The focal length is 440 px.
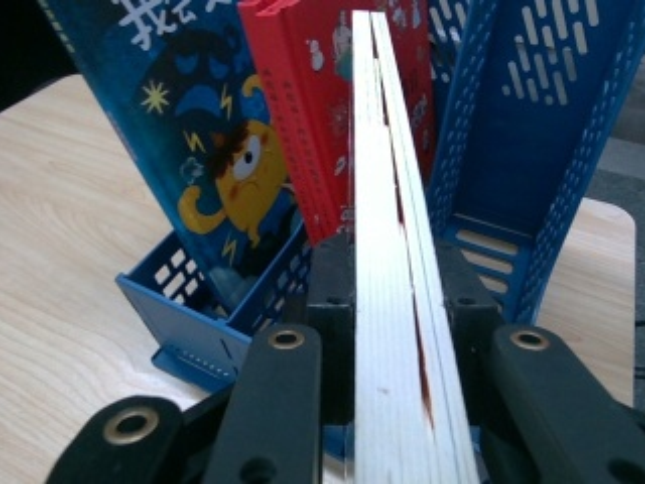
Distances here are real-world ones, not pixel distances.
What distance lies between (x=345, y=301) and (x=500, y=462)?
0.117 ft

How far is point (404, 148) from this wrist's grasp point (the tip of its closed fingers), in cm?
3.4

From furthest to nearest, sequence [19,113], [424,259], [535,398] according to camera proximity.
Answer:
1. [19,113]
2. [424,259]
3. [535,398]

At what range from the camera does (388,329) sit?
74 mm

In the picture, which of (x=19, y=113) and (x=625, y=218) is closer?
(x=625, y=218)

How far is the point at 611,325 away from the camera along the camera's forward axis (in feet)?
1.126

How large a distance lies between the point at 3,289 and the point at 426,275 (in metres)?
0.454

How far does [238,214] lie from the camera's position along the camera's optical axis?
1.035 feet

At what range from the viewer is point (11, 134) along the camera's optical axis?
1.934 feet

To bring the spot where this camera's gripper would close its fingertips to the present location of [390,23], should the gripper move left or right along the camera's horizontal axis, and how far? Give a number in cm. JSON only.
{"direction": "right", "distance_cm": 2.6}

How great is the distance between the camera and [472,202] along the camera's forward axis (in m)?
0.419

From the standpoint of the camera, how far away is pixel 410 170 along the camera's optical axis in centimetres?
10.9

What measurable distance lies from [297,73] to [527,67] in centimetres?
20.9

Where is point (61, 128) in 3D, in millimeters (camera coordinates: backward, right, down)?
(-592, -344, -150)

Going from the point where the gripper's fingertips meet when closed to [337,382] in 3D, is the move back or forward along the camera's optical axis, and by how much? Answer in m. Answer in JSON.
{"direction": "back", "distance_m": 0.032}

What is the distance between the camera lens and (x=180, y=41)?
0.816ft

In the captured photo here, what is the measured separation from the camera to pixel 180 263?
34.0cm

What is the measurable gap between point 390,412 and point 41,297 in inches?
16.90

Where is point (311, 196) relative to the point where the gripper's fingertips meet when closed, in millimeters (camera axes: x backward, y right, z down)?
(-136, -21, -32)

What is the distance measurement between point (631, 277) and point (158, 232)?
0.449 metres

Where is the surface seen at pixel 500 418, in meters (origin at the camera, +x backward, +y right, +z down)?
(-0.069, 0.029, 0.028)

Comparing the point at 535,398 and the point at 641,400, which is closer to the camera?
the point at 535,398

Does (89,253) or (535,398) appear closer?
(535,398)

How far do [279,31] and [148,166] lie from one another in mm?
115

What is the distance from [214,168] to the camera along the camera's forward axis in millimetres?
288

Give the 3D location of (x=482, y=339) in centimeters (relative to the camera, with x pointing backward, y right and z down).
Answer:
(-7.8, 2.9, 1.8)

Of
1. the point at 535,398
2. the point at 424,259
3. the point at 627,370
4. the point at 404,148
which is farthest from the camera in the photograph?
the point at 627,370
